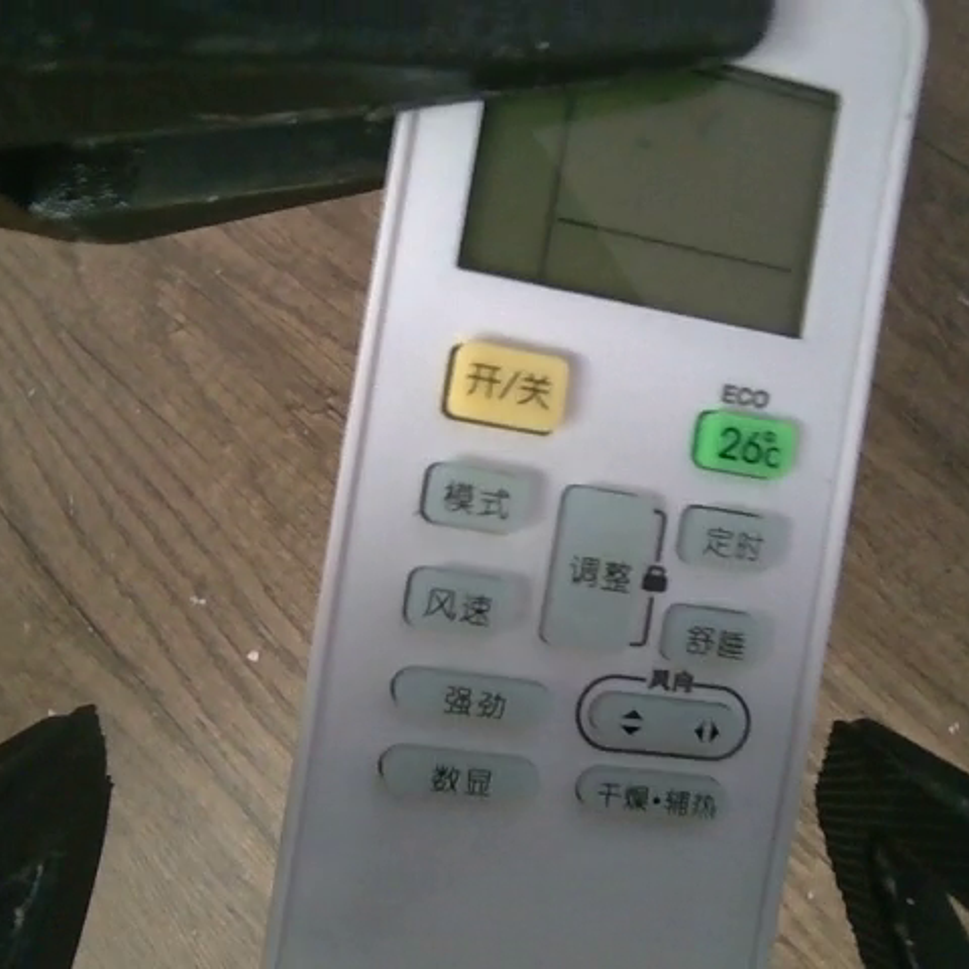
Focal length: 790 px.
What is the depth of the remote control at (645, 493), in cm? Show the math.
Actual size: about 5.3 cm
Opposite edges: (346, 444), (846, 526)
Size in the image = sqrt((846 - 346)^2 + (526 - 444)^2) = 507 px
Distance from the camera = focal length * actual size / size in the image = 790 * 5.3 / 507 = 8.3 cm
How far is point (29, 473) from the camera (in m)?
0.27
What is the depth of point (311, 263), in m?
0.27
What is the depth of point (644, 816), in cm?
8.1
